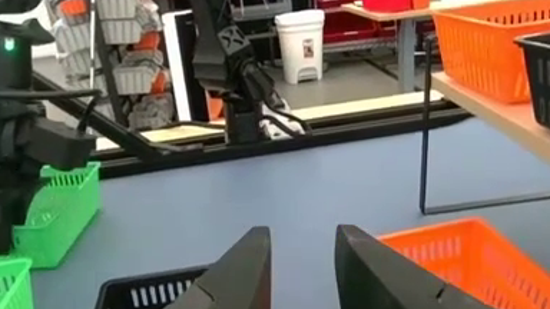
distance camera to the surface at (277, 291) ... 37.2 cm
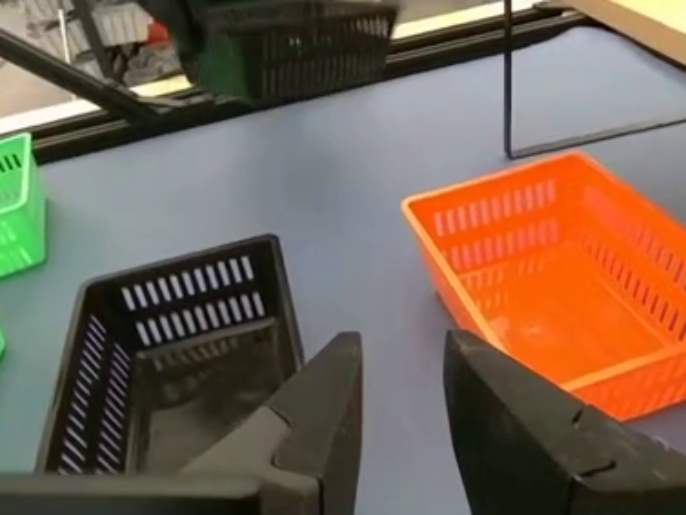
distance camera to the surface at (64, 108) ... 67.5 cm
